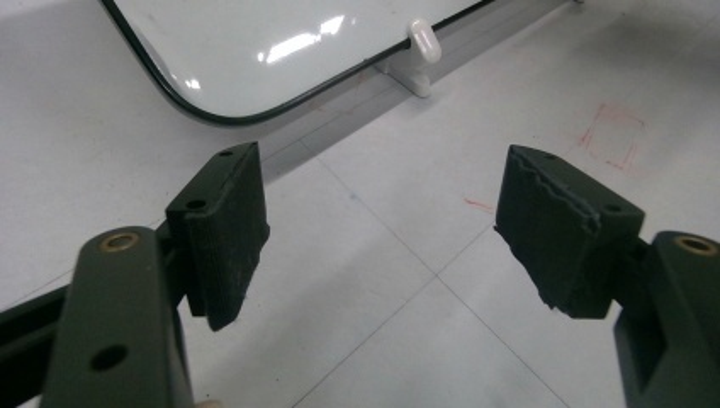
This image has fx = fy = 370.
### Give me the direct distance from the spot at pixel <238, 153> to the small white peg at pixel <423, 43>.
In the real scene, the spot at pixel <238, 153> and the small white peg at pixel <423, 43> are separated by 0.123 meters, point to point.

### At what distance from the camera does the spot at pixel <642, 124> appear?
The spot at pixel <642, 124> is at a depth of 0.209 meters.

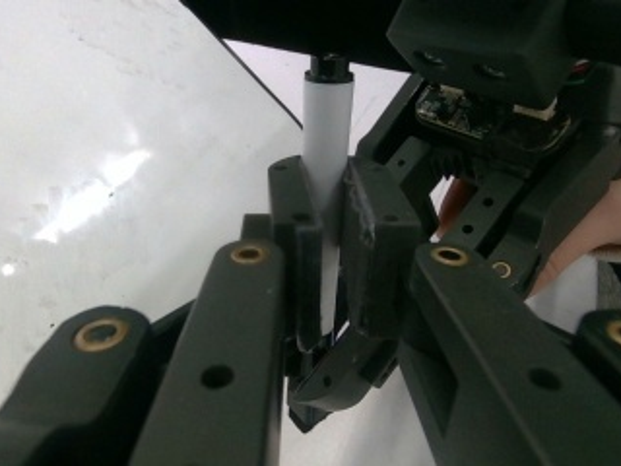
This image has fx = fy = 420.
### Give me the direct distance from the white marker at pixel <326, 136> to the whiteboard at pixel <32, 175>.
In the real scene, the white marker at pixel <326, 136> and the whiteboard at pixel <32, 175> are separated by 0.161 meters, point to point.

### At what distance from the camera does the whiteboard at pixel <32, 175> appear?
The whiteboard at pixel <32, 175> is at a depth of 0.192 meters.

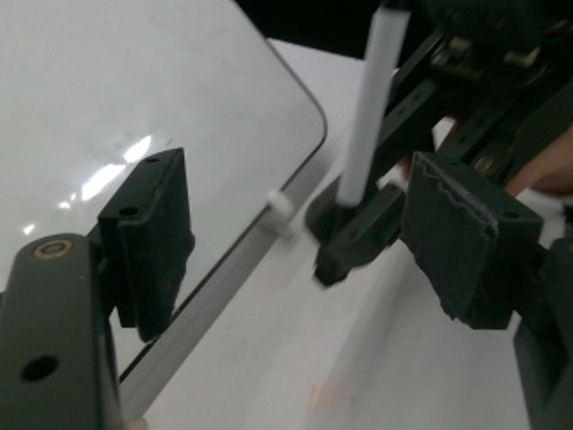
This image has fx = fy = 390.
### Give me the direct distance from the spot at pixel <563, 137> to the spot at pixel <500, 81>.
In the real scene, the spot at pixel <563, 137> and the spot at pixel <500, 81> are separated by 0.041 meters, point to point.

### At what distance from the camera does the spot at pixel <203, 400> appear?
The spot at pixel <203, 400> is at a depth of 0.215 meters.

